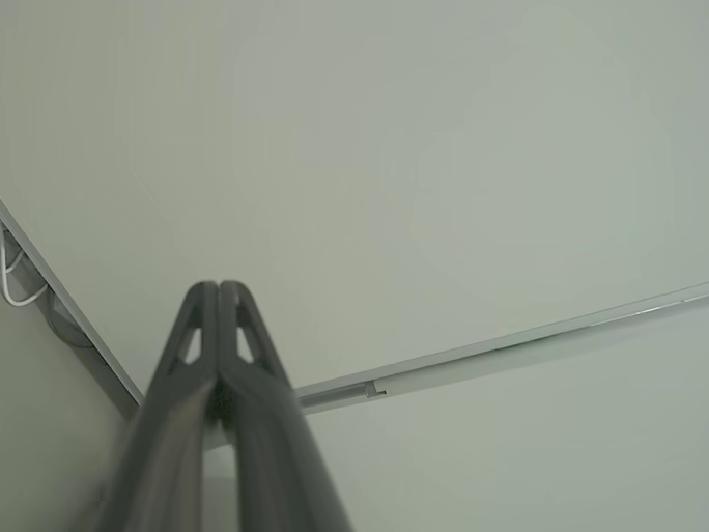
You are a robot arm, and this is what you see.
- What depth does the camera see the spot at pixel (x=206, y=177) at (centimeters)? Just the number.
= 68.7
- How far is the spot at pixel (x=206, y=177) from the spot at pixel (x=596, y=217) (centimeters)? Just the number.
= 56.2
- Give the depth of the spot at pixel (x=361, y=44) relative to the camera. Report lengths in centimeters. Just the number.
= 63.2
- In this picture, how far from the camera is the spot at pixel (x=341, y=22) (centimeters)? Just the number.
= 61.4
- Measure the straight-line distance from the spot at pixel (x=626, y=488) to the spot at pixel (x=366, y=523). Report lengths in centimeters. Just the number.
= 53.8
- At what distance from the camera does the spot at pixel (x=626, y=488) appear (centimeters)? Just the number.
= 118.4
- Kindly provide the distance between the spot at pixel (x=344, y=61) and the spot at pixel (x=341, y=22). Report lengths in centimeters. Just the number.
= 4.6
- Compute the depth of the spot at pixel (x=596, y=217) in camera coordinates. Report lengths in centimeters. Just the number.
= 82.1
